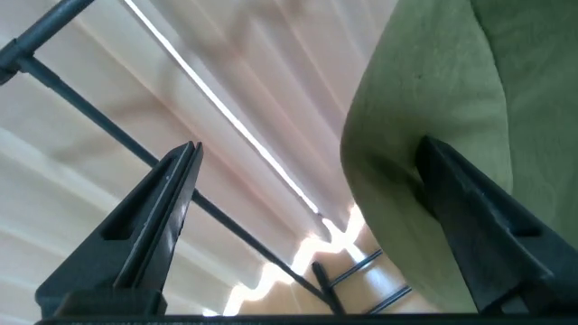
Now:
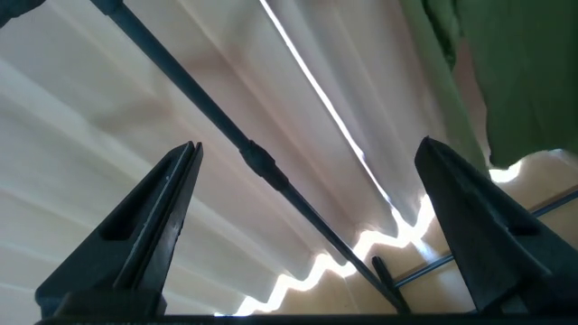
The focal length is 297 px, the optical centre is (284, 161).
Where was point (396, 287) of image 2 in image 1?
[331, 287]
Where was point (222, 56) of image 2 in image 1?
[158, 101]
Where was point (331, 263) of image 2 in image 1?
[278, 270]
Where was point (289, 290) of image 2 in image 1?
[244, 301]
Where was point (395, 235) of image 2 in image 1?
[329, 241]
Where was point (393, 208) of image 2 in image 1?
[323, 217]
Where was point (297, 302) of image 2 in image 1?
[250, 310]
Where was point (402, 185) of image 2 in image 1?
[328, 197]
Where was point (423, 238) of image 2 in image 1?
[355, 243]
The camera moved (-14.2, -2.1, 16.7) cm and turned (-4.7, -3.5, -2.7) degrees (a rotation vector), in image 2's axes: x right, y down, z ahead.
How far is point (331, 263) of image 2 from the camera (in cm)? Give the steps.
Match in image 1: (278, 270)
Lens distortion: small
With the camera's turn undone = (278, 270) rotated by (4.7, 3.5, 2.7) degrees = (292, 243)
Disparity in x = 292 − 331 = -39 px
Pixels from centre = 292 − 284 = 8 px
Depth = (focal length × move right − pixels from centre × move ahead) / disparity = (297 × (-14.2) − 8 × 16.7) / (-39) = (-4217.4 − 133.6) / (-39) = -4351 / (-39) = 111.6 cm
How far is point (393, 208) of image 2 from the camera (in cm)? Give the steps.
Match in image 1: (323, 217)
Lens distortion: small
With the camera's turn undone = (323, 217) rotated by (4.7, 3.5, 2.7) degrees = (339, 195)
Disparity in x = 339 − 393 = -54 px
Pixels from centre = 339 − 284 = 55 px
Depth = (focal length × move right − pixels from centre × move ahead) / disparity = (297 × (-14.2) − 55 × 16.7) / (-54) = (-4217.4 − 918.5) / (-54) = -5135.9 / (-54) = 95.1 cm
